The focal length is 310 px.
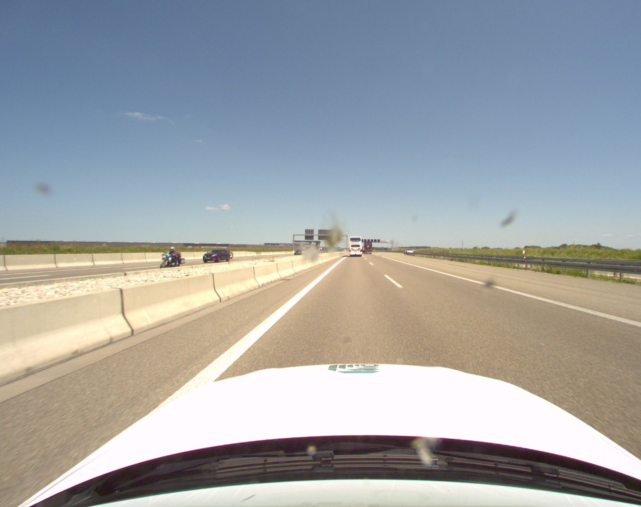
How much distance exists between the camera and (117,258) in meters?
34.1

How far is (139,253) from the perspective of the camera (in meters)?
37.4

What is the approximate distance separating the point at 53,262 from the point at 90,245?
32.1 feet

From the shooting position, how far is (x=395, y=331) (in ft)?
18.3

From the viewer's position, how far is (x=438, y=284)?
12558 millimetres

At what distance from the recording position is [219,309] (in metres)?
8.27

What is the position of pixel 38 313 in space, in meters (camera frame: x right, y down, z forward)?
(-3.76, 0.80, 4.60)

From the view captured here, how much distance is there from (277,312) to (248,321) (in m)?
1.01

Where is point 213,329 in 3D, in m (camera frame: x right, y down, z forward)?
(-2.00, 1.42, 6.20)

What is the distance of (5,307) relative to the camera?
4310 millimetres

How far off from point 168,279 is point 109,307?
8.95 feet

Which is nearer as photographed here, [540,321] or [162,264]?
[540,321]

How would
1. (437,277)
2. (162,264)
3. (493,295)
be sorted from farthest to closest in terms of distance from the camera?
(162,264), (437,277), (493,295)

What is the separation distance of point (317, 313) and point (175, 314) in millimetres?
3177

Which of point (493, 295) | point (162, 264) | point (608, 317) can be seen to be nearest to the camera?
point (608, 317)

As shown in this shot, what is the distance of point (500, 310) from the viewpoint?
711 cm

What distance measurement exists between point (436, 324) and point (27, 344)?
20.6 ft

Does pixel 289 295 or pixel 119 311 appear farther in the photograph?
pixel 289 295

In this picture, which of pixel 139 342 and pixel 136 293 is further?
pixel 136 293

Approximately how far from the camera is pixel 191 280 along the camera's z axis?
8.36 m

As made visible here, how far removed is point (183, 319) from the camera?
23.9 ft

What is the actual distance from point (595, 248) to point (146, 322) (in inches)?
1796

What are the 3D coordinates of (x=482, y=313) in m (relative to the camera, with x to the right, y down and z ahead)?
(3.79, 1.36, 6.90)
